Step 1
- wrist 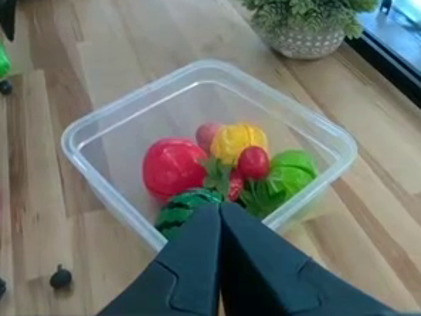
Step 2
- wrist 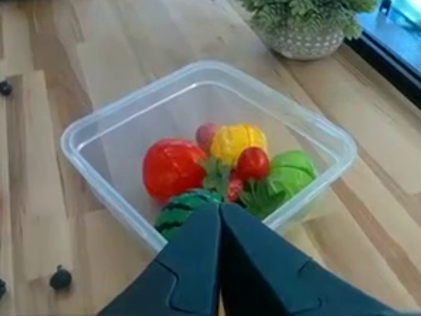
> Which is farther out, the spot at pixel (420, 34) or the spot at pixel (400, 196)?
the spot at pixel (420, 34)
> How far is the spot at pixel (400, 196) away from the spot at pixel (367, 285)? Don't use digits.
ten centimetres
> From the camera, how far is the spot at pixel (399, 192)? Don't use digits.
forty centimetres
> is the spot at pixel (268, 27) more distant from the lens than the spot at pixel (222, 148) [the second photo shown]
yes
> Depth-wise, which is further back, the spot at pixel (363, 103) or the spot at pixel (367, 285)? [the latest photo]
the spot at pixel (363, 103)
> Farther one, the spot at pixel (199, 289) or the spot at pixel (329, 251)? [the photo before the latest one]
the spot at pixel (329, 251)
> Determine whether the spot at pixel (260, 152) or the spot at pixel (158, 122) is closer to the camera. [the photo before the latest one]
the spot at pixel (260, 152)
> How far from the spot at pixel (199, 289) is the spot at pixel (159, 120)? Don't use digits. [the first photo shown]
forty centimetres
